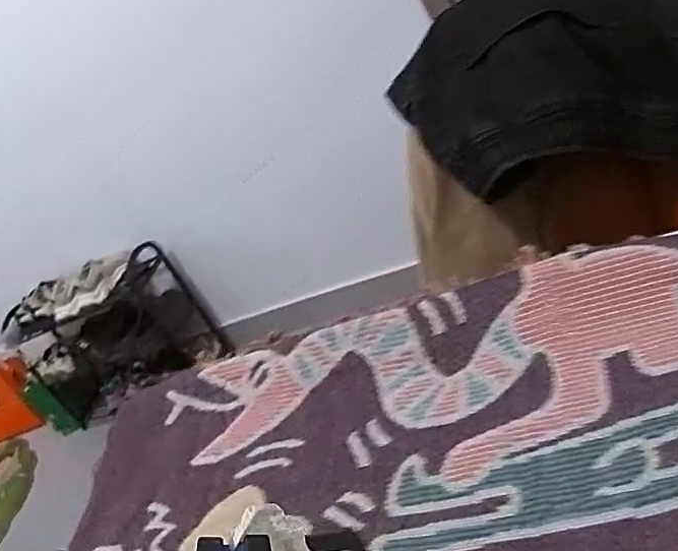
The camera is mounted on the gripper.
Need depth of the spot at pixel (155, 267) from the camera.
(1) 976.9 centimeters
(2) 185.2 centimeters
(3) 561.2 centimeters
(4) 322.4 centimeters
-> 2
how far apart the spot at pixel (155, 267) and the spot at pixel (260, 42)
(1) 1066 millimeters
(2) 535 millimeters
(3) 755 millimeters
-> 3
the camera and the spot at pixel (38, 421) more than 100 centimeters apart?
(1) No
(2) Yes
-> 2
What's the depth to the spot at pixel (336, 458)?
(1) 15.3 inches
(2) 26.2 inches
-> 1
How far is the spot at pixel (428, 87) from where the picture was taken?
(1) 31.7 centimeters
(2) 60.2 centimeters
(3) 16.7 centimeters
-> 2
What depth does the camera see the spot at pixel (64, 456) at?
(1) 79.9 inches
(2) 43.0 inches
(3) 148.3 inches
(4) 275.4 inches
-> 1
